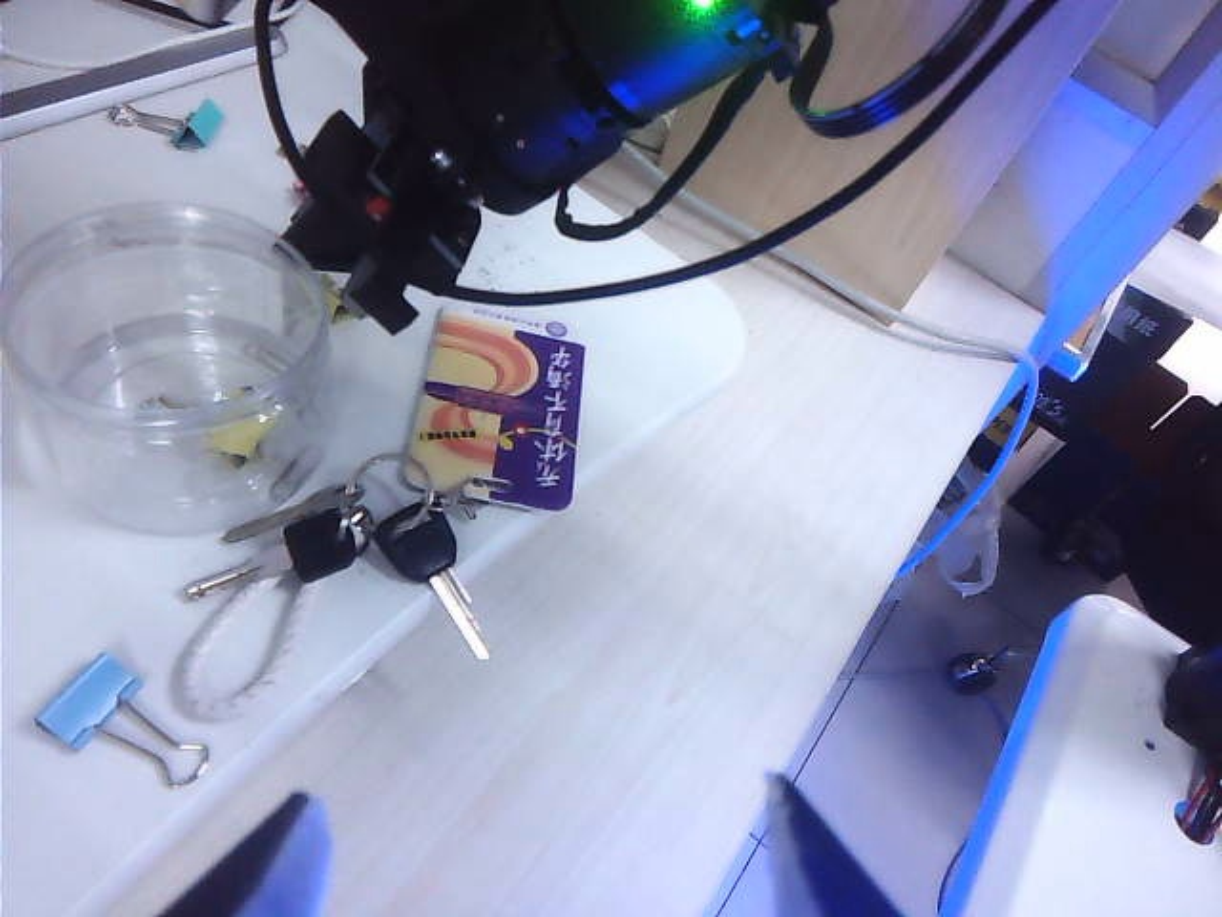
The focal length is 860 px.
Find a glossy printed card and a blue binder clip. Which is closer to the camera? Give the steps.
Glossy printed card: pixel (499, 411), depth ≈ 37.7 cm
Blue binder clip: pixel (86, 705), depth ≈ 26.3 cm
Compare the depths: 26.3 < 37.7
Closer to the camera: blue binder clip
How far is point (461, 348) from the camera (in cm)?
39.3
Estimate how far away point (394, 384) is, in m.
0.38
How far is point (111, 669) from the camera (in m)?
0.27
